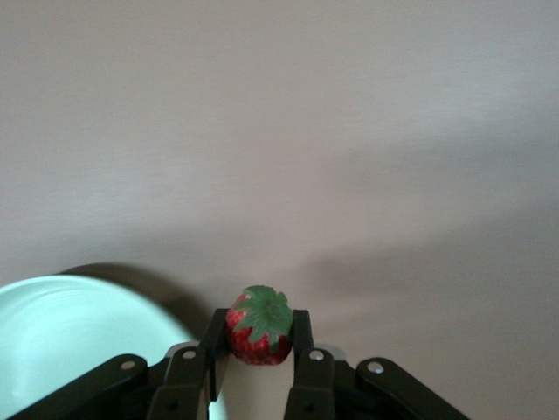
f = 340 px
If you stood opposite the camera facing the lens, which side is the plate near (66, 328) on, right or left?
right
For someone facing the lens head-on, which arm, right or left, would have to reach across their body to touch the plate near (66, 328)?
left
